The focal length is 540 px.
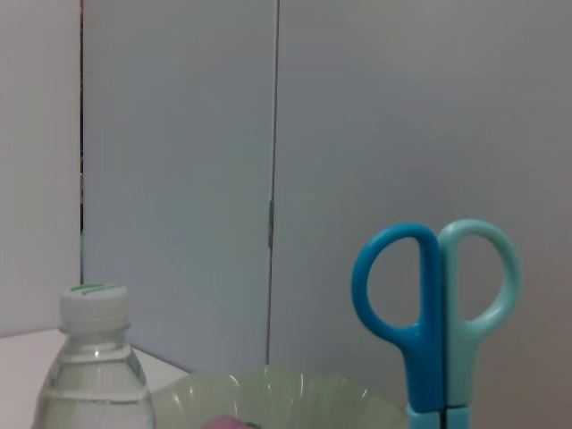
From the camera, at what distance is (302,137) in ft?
1.68

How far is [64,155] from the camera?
0.80 metres

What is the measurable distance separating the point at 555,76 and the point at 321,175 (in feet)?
0.69

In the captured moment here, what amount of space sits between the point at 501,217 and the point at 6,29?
26.66 inches

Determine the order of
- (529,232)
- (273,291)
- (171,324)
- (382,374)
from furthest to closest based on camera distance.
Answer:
(171,324) > (273,291) > (382,374) > (529,232)

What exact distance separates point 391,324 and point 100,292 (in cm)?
26.1

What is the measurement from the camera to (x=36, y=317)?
78.6cm

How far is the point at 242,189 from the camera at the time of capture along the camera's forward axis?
0.57m

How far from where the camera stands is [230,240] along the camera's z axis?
0.59 meters

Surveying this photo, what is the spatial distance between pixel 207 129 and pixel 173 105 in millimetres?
73

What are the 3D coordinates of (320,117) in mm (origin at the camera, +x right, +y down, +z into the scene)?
(26, -90, 495)

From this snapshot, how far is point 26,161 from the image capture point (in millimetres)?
759

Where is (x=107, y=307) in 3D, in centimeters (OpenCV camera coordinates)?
(-8.9, 4.4, 26.1)

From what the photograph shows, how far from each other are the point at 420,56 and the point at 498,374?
0.804 feet

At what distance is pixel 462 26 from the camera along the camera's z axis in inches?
15.74

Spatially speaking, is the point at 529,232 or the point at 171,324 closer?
the point at 529,232

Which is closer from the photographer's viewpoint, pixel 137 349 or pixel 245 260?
pixel 245 260

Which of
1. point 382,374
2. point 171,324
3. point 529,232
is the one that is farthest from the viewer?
point 171,324

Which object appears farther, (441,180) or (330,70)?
(330,70)

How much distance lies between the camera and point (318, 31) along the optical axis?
1.619 ft

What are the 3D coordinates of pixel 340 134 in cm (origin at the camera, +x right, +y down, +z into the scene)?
(4.2, -7.2, 48.1)

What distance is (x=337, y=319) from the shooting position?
0.49 meters

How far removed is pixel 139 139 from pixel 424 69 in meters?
0.41
